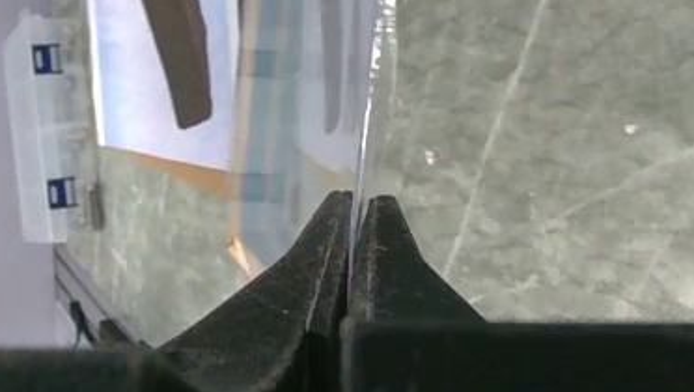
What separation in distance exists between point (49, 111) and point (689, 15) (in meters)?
0.620

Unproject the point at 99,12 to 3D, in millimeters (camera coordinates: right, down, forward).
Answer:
(-200, -150, 658)

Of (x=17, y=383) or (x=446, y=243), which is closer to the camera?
(x=17, y=383)

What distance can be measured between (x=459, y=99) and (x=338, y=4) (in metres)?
0.093

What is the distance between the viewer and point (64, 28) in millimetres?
729

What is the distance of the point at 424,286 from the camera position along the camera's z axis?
0.098 metres

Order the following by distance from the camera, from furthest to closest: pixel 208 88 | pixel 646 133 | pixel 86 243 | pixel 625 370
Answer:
pixel 86 243, pixel 208 88, pixel 646 133, pixel 625 370

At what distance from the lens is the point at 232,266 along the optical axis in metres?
0.501

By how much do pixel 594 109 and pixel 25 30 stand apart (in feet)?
2.003

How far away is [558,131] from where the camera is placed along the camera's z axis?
0.257 m

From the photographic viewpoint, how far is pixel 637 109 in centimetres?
22.9

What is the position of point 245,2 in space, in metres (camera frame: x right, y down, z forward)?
(-0.052, -0.101, 0.416)

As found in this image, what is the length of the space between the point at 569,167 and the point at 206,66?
286 mm

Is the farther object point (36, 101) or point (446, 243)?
point (36, 101)

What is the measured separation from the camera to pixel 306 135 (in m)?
0.392

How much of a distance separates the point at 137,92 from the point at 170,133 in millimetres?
70

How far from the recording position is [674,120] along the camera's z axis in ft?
0.719

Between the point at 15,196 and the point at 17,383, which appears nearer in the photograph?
the point at 17,383

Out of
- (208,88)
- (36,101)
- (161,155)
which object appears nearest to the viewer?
(208,88)

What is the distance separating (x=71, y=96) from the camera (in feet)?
2.394

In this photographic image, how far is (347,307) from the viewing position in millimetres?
97

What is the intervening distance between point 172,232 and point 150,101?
0.093m

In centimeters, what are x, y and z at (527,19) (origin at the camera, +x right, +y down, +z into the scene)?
(6.0, -5.9, 26.1)
